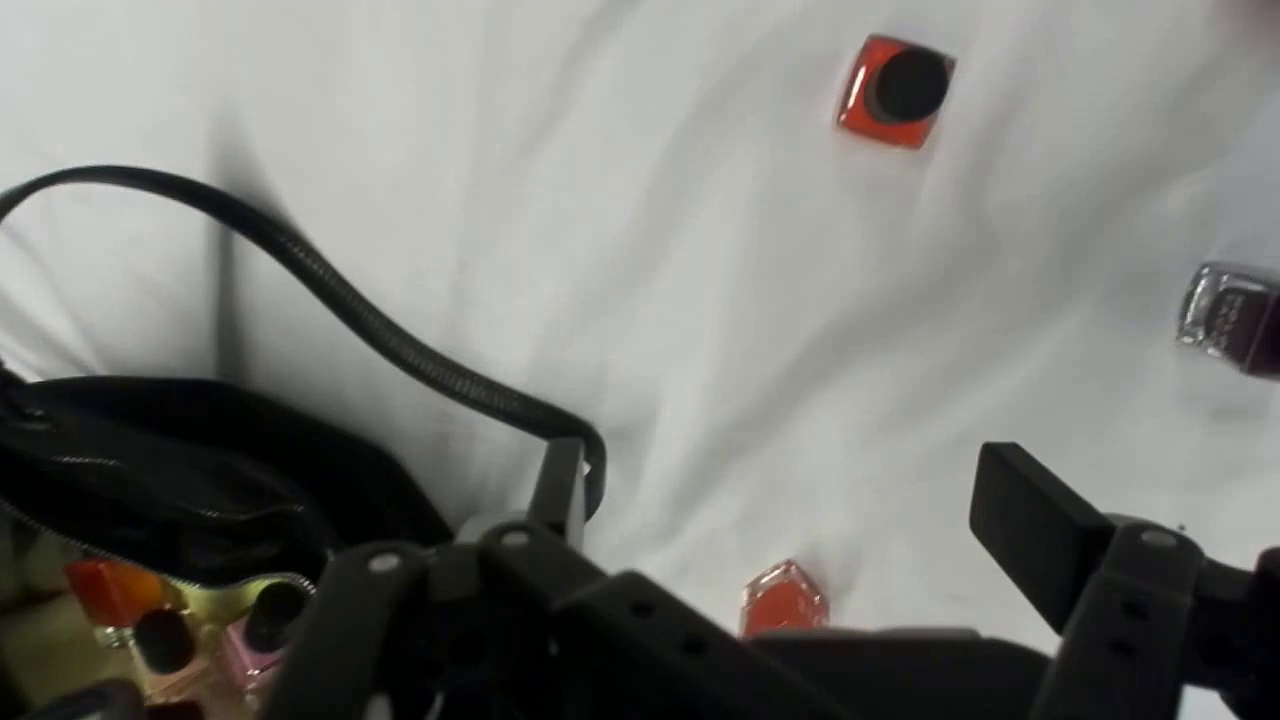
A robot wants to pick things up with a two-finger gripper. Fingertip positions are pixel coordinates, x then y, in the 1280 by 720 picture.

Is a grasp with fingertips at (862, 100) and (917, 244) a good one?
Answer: No

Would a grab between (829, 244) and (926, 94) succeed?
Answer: No

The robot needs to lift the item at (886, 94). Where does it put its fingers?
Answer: [[863, 12], [926, 162]]

